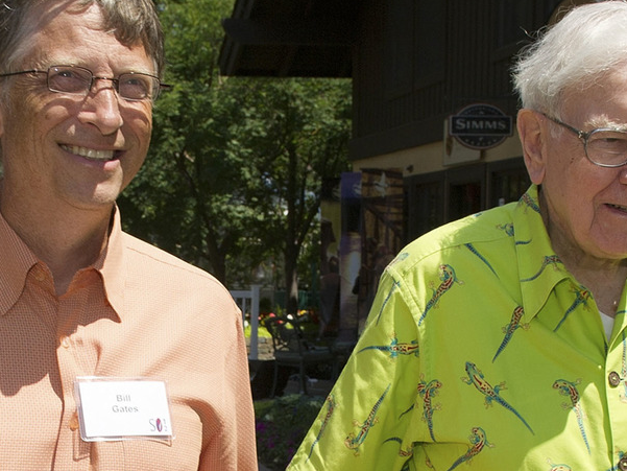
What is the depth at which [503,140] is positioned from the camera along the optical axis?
9288 mm

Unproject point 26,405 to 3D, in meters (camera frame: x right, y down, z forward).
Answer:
(-0.54, 0.32, 1.91)

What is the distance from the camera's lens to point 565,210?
2.23 metres

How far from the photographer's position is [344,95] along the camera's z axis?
901 inches

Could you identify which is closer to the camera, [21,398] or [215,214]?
[21,398]

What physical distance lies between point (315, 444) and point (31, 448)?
67 centimetres

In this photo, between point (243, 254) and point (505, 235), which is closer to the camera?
point (505, 235)

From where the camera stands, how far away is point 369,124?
14588mm

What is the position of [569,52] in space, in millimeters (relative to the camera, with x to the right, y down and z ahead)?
(539, -385, 2157)

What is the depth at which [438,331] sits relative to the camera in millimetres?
2218

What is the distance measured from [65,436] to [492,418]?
0.87 m

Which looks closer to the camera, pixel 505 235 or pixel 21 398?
pixel 21 398

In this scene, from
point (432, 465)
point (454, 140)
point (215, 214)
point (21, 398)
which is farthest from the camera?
point (215, 214)

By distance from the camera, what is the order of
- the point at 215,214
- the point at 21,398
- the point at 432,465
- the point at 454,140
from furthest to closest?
the point at 215,214 → the point at 454,140 → the point at 432,465 → the point at 21,398

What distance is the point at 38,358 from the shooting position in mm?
1975

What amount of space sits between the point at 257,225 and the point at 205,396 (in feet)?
70.7

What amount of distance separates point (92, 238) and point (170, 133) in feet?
63.6

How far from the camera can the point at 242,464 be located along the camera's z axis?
224cm

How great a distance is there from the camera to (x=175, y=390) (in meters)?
2.08

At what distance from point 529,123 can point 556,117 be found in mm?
100

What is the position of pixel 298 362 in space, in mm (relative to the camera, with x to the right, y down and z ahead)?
(-161, 1398, 11241)

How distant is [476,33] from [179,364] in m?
9.55

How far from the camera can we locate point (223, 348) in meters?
2.25
